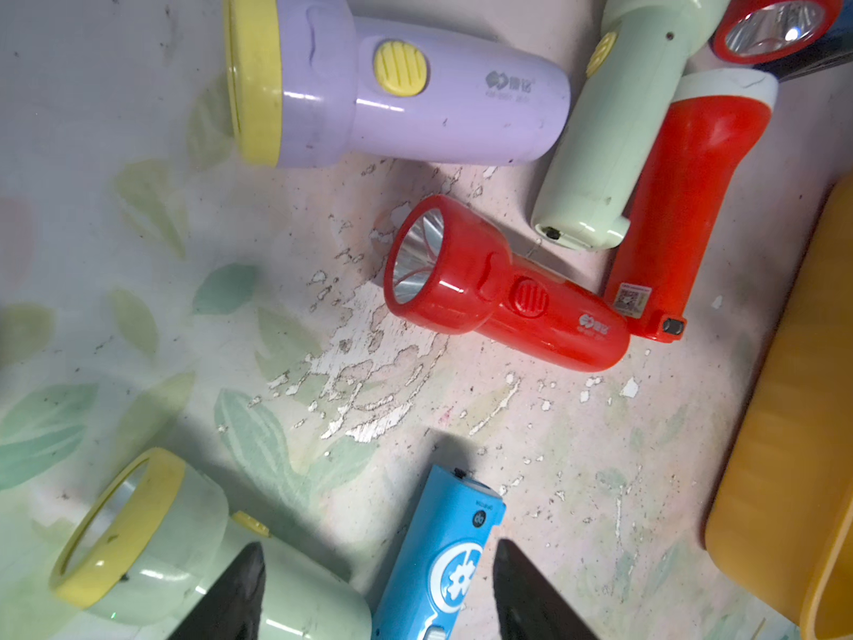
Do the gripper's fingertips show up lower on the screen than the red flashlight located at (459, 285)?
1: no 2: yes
2: yes
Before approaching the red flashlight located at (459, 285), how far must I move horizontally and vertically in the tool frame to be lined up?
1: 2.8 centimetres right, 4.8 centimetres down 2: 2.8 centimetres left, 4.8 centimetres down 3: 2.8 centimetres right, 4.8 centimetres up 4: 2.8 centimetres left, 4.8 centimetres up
3: 2.8 centimetres right, 4.8 centimetres up
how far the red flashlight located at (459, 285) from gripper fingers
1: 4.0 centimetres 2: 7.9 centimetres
2: 7.9 centimetres
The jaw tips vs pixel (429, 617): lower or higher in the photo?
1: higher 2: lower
1: higher
